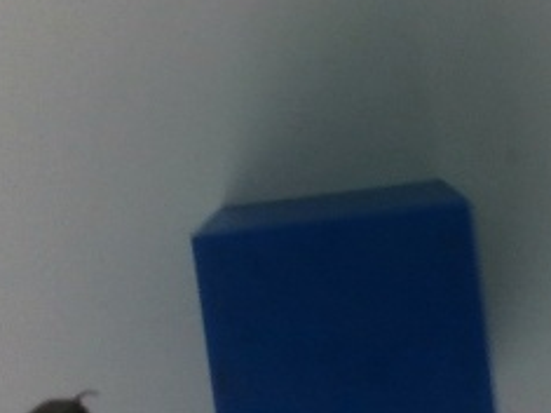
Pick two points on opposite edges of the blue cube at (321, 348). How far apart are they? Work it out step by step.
Real span ≈ 4.7 cm
Endpoints: (210, 364), (484, 325)
Apparent span = √((484 - 210)² + (364 - 325)²) = 277 px
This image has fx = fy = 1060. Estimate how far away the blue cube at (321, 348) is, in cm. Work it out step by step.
Depth = focal length × real span / apparent span = 1060 × 4.7 / 277 = 18.0 cm
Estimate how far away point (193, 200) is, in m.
0.23
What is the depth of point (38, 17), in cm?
22.2
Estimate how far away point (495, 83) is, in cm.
23.1
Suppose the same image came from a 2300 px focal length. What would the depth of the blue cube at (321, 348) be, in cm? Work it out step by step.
Depth = focal length × real span / apparent span = 2300 × 4.7 / 277 = 39.0 cm
